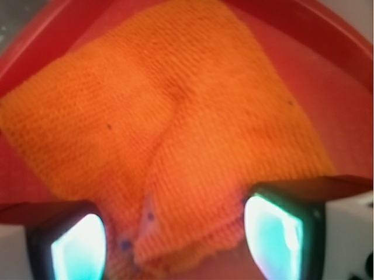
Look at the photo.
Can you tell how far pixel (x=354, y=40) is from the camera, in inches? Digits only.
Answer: 3
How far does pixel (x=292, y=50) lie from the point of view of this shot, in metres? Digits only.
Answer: 0.09
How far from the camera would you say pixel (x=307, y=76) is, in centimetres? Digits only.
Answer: 9
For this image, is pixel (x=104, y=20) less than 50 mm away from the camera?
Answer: No
